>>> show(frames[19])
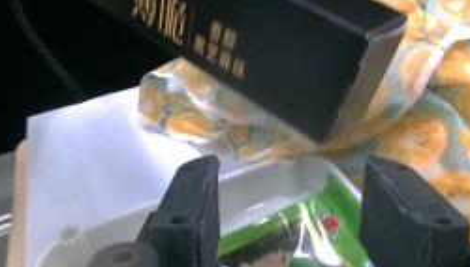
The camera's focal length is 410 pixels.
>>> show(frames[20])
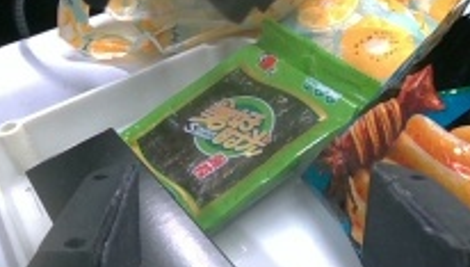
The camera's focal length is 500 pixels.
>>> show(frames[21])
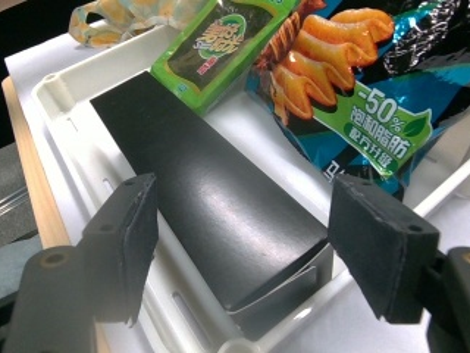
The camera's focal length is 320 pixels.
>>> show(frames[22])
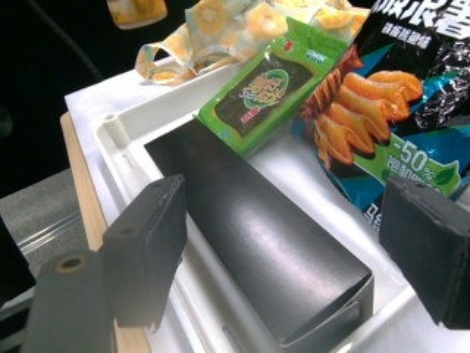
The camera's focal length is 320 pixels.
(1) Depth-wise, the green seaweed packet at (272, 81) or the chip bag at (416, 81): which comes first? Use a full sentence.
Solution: Weighing the green seaweed packet at (272, 81) against the chip bag at (416, 81) for camera distance, the nearer is the chip bag.
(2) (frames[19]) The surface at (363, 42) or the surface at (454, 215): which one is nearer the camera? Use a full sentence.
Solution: Of the two, the surface at (363, 42) and the surface at (454, 215), the one nearest the camera is the surface at (454, 215).
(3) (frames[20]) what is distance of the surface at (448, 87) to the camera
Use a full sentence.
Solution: The surface at (448, 87) lies at roughly 0.192m from the camera.
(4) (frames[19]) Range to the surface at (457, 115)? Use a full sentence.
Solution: The surface at (457, 115) is at a depth of 0.270m.
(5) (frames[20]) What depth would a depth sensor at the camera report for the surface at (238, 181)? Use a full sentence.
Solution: The camera depth at the surface at (238, 181) is 0.270m.
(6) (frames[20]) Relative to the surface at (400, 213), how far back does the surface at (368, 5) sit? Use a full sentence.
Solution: Seen from the camera, the surface at (368, 5) lies further off than the surface at (400, 213) by about 0.262m.
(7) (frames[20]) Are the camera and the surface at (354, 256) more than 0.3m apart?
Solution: No
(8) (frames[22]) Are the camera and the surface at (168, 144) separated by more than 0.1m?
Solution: Yes
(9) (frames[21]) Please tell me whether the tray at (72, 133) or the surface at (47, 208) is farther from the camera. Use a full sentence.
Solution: Of the two, the tray at (72, 133) and the surface at (47, 208), the farther is the tray at (72, 133).
